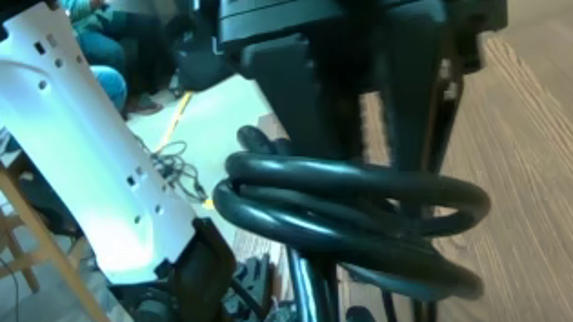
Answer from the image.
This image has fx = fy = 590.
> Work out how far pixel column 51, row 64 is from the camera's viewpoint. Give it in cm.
About 37.5 cm.
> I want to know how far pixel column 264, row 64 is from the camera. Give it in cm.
Estimated at 17.6 cm.
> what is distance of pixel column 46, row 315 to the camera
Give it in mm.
I'd estimate 1960 mm.
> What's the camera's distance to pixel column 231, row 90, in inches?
I'd estimate 123.0 in.
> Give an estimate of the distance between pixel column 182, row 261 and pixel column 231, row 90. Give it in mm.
Estimated: 2727 mm.
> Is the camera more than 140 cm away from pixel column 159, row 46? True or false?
True.
